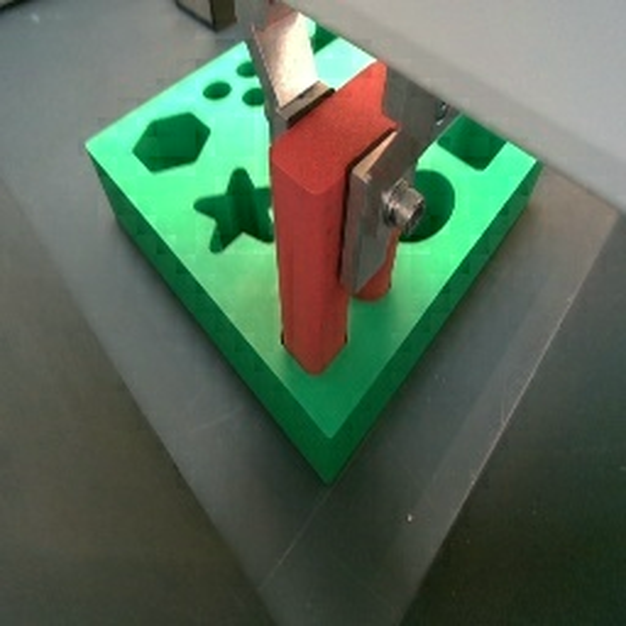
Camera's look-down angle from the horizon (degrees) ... 53°
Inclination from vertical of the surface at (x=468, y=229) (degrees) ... 90°
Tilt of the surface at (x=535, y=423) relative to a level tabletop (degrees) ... 0°
